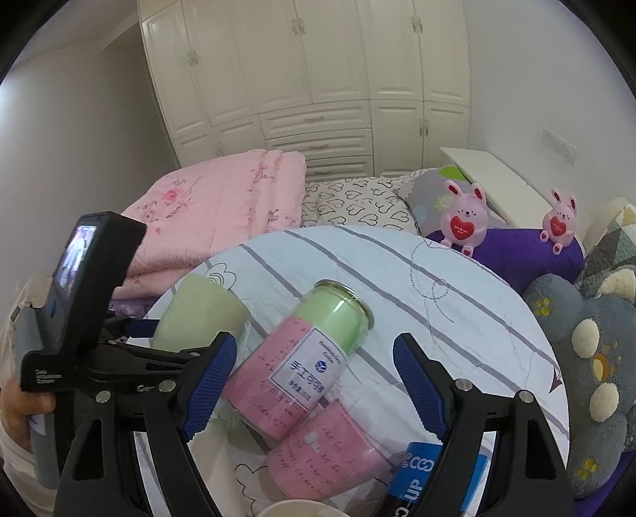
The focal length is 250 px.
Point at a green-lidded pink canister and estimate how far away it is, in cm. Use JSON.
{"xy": [299, 361], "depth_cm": 16.5}
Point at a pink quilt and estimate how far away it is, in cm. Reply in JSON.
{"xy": [204, 208], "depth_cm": 85.3}
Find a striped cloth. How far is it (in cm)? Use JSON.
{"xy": [467, 318], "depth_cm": 22.5}
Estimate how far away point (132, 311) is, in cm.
88.9
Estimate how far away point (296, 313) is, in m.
0.197
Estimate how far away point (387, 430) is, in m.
0.168
